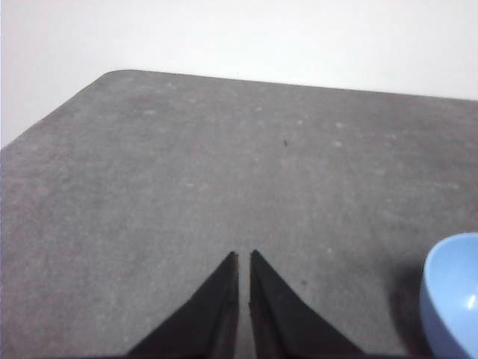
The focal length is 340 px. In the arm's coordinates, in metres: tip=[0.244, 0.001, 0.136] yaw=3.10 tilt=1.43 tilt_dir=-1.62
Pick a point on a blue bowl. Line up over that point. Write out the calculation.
Blue bowl: at (452, 295)
Going straight down, the gripper lands: below the picture
Offset right in the picture ≈ 0.156 m
Offset up in the picture ≈ 0.083 m
Picture right, in the arm's axes = (cos(yaw), sin(yaw)) = (cos(3.10), sin(3.10)) = (-0.999, 0.042)
Picture up, in the arm's axes = (-sin(yaw), cos(yaw)) = (-0.042, -0.999)
Move = offset right × picture right + offset up × picture up = 0.156 × (-0.999, 0.042) + 0.083 × (-0.042, -0.999) = (-0.159, -0.076) m
New position = tip + move = (0.244, 0.001) + (-0.159, -0.076) = (0.085, -0.075) m
Length of the move = √((-0.159)² + (-0.076)²) = 0.176 m
Already lined up (within 0.02 m)? 0.176 ≥ 0.02, so no
